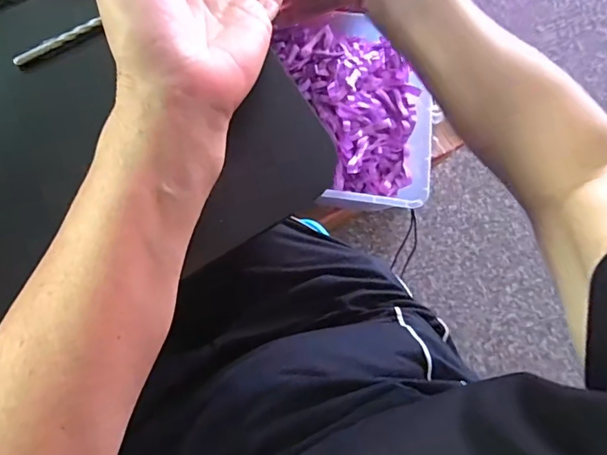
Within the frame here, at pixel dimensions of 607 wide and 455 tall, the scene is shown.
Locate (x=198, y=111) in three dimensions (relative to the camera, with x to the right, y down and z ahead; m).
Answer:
(-0.051, -0.056, 0.218)

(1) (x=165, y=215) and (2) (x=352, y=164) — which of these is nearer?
(1) (x=165, y=215)

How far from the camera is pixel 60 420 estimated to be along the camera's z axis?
8.11 inches

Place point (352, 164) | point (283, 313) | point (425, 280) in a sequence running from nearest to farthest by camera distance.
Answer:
1. point (283, 313)
2. point (352, 164)
3. point (425, 280)

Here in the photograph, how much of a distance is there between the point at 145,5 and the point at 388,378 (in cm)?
32.1

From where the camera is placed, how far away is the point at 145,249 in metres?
0.22

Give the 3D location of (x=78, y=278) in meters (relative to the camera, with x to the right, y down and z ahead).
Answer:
(-0.102, 0.022, 0.208)

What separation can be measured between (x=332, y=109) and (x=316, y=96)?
0.03m

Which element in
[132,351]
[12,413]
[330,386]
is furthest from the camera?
[330,386]

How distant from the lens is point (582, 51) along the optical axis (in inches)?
50.07

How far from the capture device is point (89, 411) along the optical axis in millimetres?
216

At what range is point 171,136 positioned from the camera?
0.699ft

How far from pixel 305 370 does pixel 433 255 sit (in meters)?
0.77

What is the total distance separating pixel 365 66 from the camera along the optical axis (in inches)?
27.60

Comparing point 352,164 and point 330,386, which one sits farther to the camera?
point 352,164

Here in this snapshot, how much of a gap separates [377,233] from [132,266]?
0.90 m

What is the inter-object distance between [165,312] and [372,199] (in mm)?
453

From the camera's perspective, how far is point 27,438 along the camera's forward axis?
0.20 m

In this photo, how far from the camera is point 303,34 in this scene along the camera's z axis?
70.1cm

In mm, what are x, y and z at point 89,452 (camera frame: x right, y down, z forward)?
(-100, 103, 219)

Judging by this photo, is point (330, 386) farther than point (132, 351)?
Yes

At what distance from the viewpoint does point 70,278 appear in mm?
209

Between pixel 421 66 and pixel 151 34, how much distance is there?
0.781 feet
